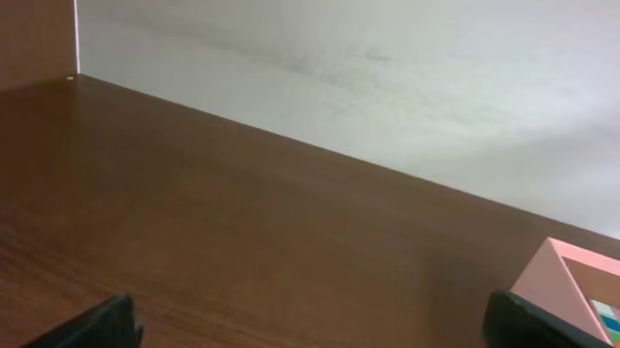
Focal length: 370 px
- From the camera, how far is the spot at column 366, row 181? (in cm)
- 56.5 cm
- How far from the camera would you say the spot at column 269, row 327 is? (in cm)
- 29.3 cm
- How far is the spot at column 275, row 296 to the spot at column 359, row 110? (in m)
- 0.366 m
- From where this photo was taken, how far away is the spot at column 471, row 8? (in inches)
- 20.0 in
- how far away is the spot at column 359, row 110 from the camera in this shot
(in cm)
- 59.9 cm
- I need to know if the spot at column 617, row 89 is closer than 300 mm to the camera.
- no
